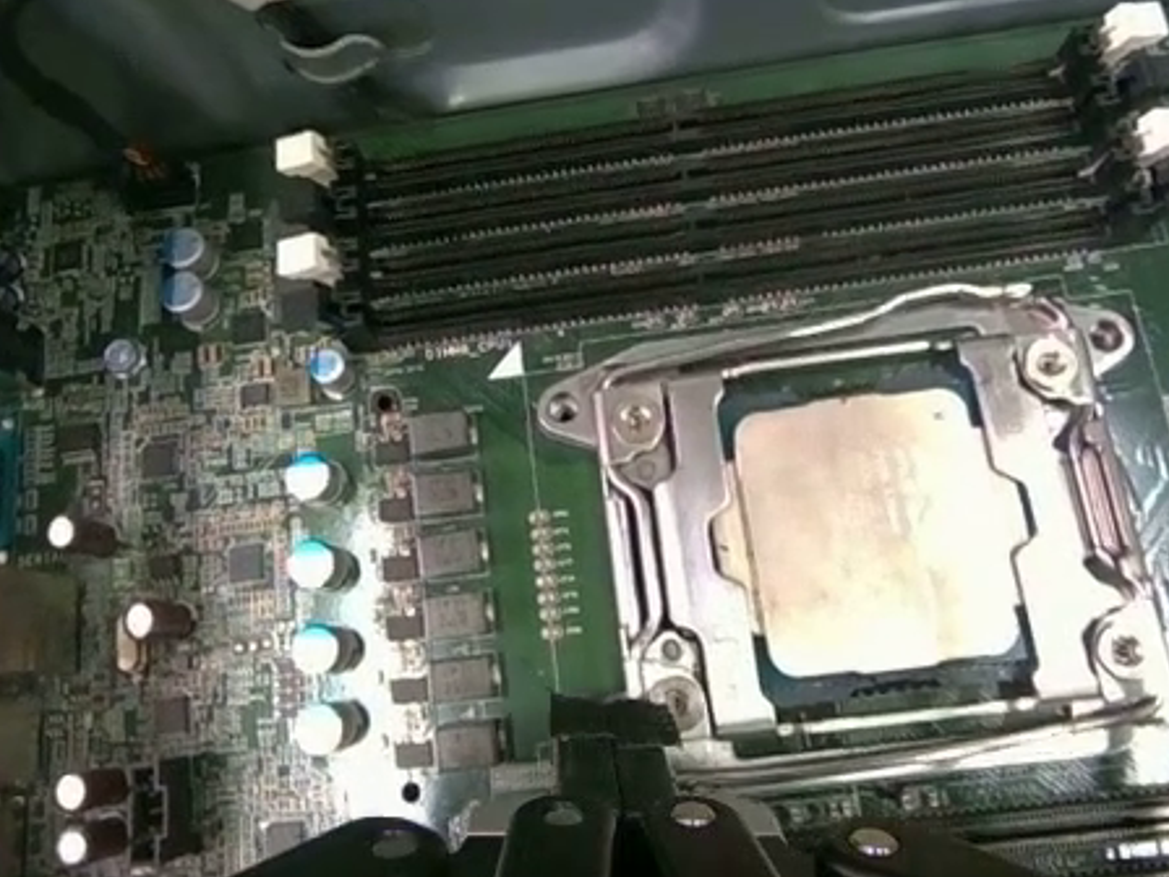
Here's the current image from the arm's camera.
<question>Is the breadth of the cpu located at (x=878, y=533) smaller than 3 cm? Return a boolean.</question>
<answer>false</answer>
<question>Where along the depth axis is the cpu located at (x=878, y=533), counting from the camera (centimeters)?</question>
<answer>That's 16.6 cm.</answer>
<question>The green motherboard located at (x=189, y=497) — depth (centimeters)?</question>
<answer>19.0 cm from the camera.</answer>
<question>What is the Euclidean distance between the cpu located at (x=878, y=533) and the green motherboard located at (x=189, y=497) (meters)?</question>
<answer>About 0.121 m.</answer>
